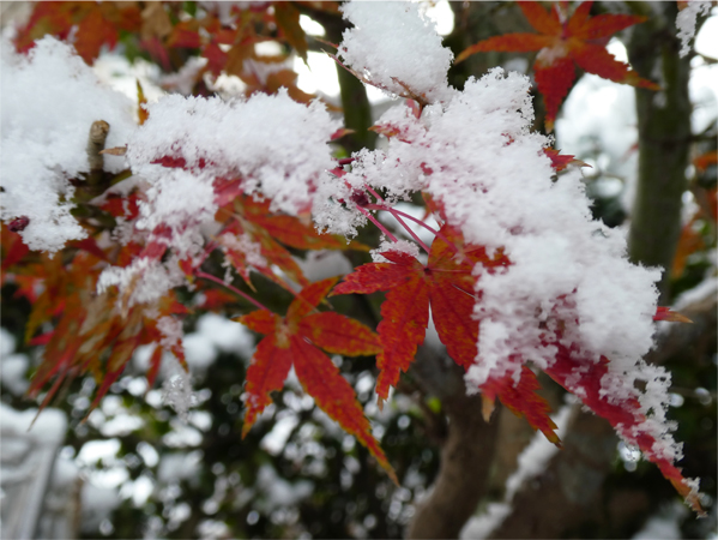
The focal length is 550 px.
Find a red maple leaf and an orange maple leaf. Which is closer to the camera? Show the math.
Red maple leaf: at (445, 315), depth ≈ 13.1 cm
Orange maple leaf: at (309, 361), depth ≈ 17.1 cm
Depths: 13.1 < 17.1
Closer to the camera: red maple leaf
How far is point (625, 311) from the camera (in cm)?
10.6
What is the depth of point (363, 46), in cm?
13.6
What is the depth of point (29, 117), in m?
0.162
